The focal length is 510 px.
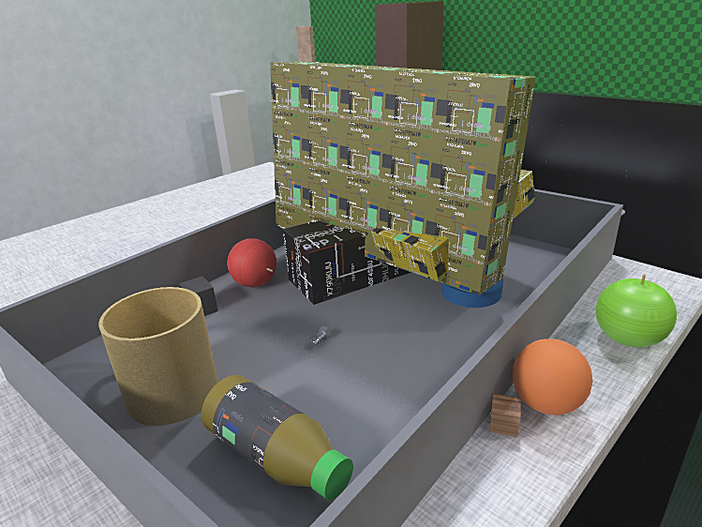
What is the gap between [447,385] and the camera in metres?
0.359

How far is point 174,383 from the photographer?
0.422 m

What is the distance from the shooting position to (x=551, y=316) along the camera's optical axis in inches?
20.13

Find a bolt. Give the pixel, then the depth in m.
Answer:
(321, 336), 0.528 m

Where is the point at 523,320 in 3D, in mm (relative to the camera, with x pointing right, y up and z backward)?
(149, -49, -441)

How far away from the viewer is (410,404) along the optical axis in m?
0.446

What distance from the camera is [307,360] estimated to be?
1.663 feet

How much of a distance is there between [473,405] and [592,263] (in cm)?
29.1

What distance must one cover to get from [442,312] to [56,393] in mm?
379

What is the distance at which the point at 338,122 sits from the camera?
0.572m

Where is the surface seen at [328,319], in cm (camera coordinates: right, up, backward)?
(-2.5, -6.3, -57.1)

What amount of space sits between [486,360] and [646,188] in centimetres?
65.4

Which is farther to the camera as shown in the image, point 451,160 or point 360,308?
point 360,308

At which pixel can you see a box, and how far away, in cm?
(403, 157), 53.1 cm

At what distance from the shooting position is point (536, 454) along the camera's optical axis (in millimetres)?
396

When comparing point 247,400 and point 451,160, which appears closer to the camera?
point 247,400

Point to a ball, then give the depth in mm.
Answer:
(552, 377), 399 mm

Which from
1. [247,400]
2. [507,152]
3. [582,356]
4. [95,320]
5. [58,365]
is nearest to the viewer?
[247,400]

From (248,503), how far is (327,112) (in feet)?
1.340

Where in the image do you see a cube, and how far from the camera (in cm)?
[505, 414], 40.5 cm

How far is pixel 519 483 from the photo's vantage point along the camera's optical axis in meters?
0.373
